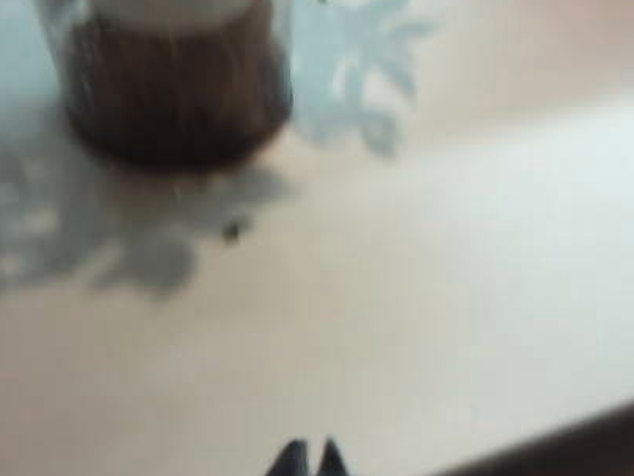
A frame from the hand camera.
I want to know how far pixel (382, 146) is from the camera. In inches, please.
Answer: 13.2 inches.
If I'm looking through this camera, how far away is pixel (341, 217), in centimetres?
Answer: 31.1 centimetres.
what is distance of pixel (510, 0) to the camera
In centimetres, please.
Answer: 40.0 centimetres.
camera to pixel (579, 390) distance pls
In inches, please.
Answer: 10.7 inches.
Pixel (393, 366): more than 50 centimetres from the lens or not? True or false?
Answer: False.
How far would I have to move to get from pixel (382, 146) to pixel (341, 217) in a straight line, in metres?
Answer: 0.046 metres.
